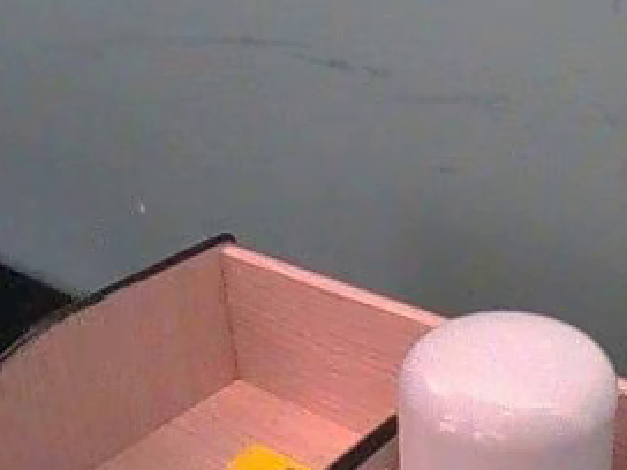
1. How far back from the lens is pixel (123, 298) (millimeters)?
292
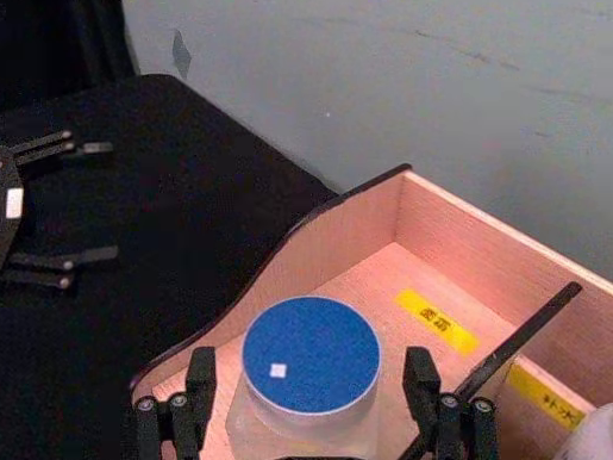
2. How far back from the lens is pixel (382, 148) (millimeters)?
414
